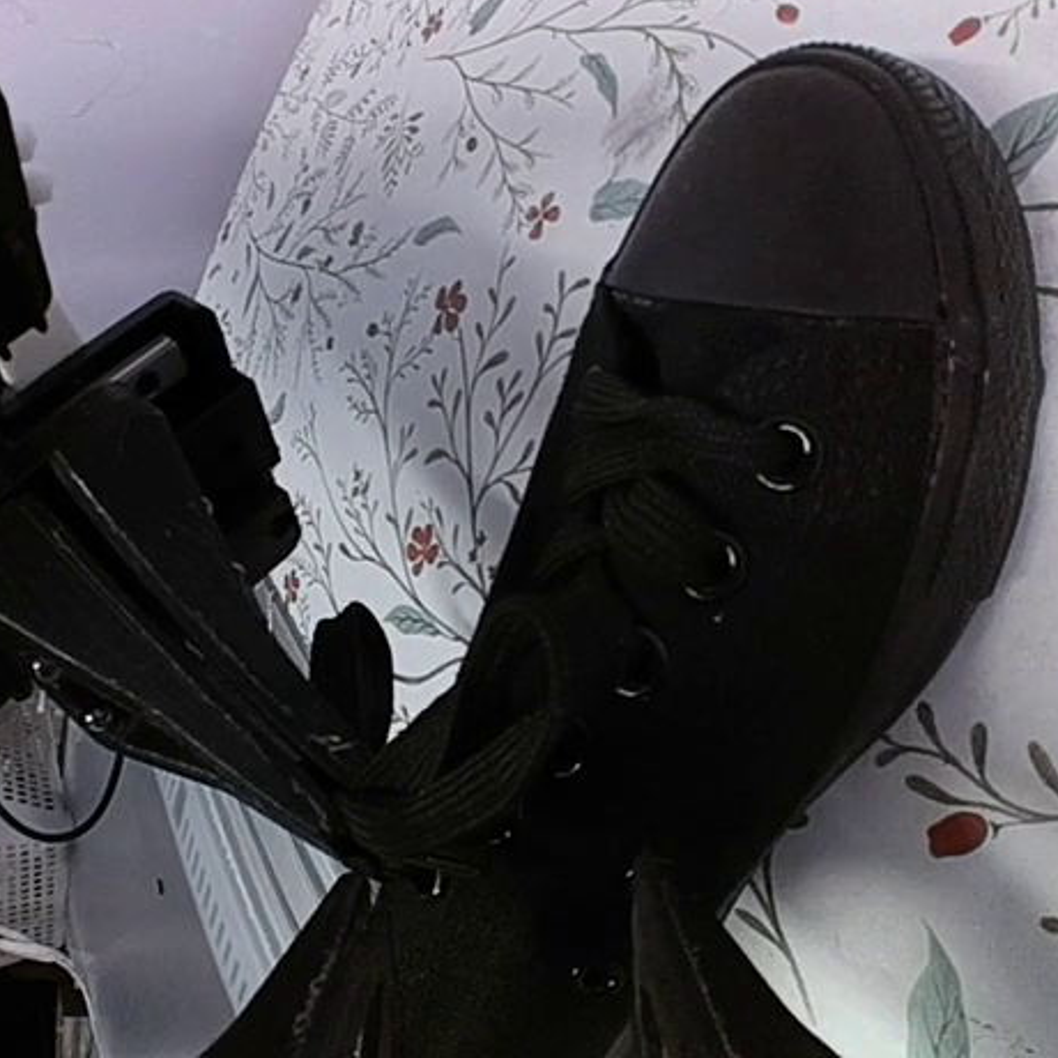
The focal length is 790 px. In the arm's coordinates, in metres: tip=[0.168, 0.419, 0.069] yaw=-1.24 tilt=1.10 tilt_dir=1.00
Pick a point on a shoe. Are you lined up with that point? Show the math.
Shoe: pixel (767, 518)
Going straight down, the gripper lands at: (572, 892)
Gap right in the image ≈ 0.033 m
Gap up in the image ≈ 0.047 m
Image right, in the arm's axes = (cos(yaw), sin(yaw)) = (cos(-1.24), sin(-1.24)) = (0.325, -0.946)
Image up, in the arm's axes = (-sin(yaw), cos(yaw)) = (0.946, 0.325)
Move = gap right × image right + gap up × image up = 0.033 × (0.325, -0.946) + 0.047 × (0.946, 0.325) = (0.055, -0.016) m
Goal = tip + move = (0.168, 0.419) + (0.055, -0.016) = (0.223, 0.403) m
Length of the move = √(0.055² + (-0.016)²) = 0.057 m
Lined up (within 0.02 m)? 0.057 ≥ 0.02, so no
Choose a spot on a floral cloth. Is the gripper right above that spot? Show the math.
Floral cloth: pixel (1003, 886)
Going straight down, the gripper lands at: (572, 892)
Gap right in the image ≈ 0.046 m
Gap up in the image ≈ -0.008 m
Image right, in the arm's axes = (cos(yaw), sin(yaw)) = (cos(-1.24), sin(-1.24)) = (0.325, -0.946)
Image up, in the arm's axes = (-sin(yaw), cos(yaw)) = (0.946, 0.325)
Move = gap right × image right + gap up × image up = 0.046 × (0.325, -0.946) + (-0.008) × (0.946, 0.325) = (0.007, -0.046) m
Goal = tip + move = (0.168, 0.419) + (0.007, -0.046) = (0.175, 0.373) m
Length of the move = √(0.007² + (-0.046)²) = 0.047 m
Lined up (within 0.02 m)? 0.047 ≥ 0.02, so no
